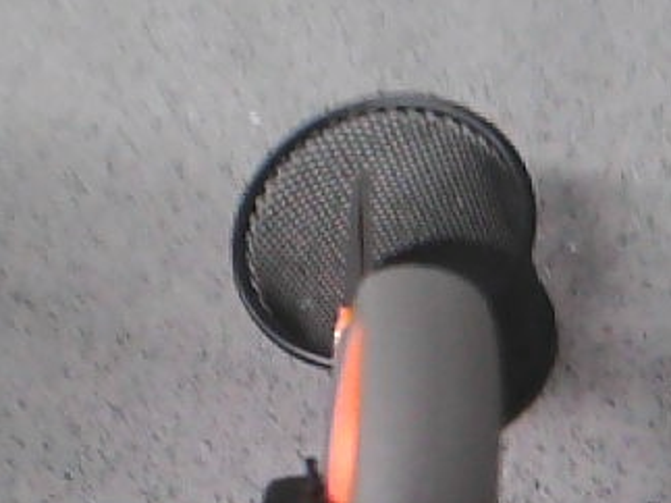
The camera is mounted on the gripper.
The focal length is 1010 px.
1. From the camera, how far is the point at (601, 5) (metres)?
0.416 m
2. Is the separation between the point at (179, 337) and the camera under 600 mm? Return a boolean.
true
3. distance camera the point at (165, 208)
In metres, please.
0.432 m
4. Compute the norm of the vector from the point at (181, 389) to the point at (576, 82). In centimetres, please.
19.6 cm
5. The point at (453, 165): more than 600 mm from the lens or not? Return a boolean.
false
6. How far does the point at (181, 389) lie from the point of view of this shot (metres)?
0.392 m
